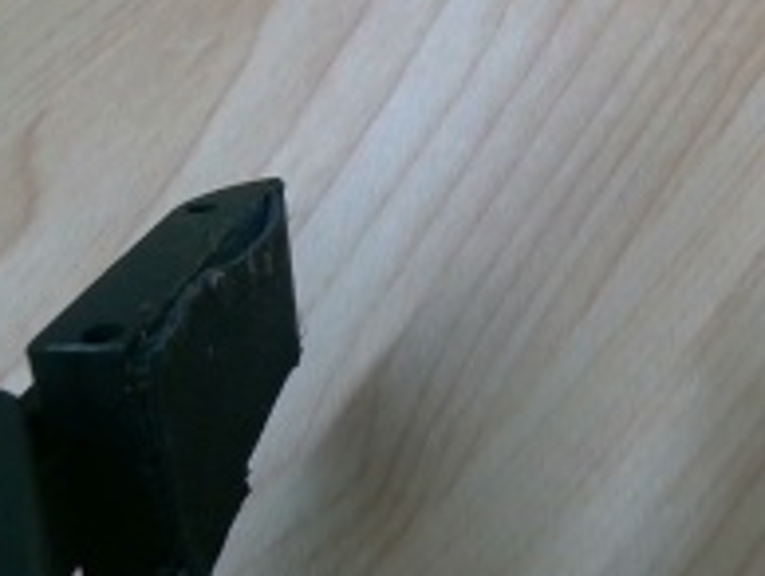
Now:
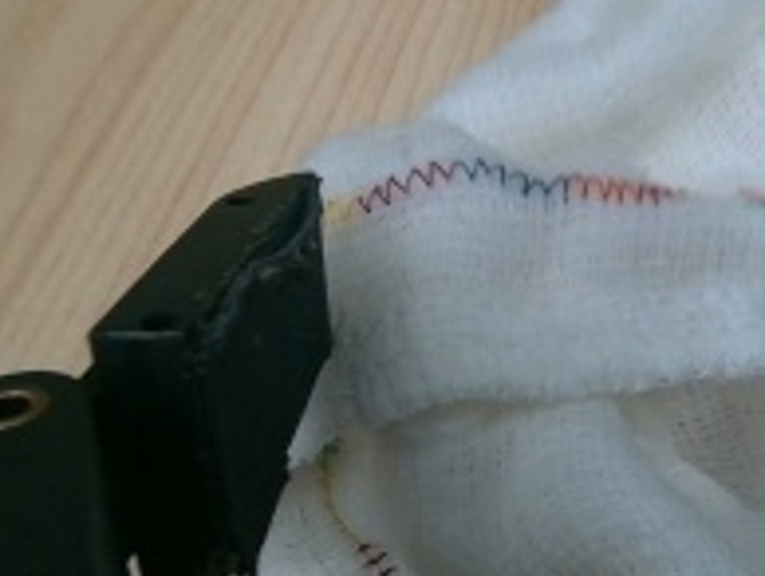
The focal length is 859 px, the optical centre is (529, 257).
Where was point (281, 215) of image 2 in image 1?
on the gripper
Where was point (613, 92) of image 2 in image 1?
out of view
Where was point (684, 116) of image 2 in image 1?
out of view
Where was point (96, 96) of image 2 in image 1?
out of view
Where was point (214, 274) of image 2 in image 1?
on the gripper
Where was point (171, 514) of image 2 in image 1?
on the gripper
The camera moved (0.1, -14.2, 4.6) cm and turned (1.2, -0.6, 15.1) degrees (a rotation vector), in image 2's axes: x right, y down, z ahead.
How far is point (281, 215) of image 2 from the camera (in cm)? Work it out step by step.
Match in image 1: it moves with the camera, so can't triangulate
Depth ≈ 8.8 cm
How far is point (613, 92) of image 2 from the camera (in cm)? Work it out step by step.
Match in image 1: out of view, so can't triangulate
Depth ≈ 11.8 cm
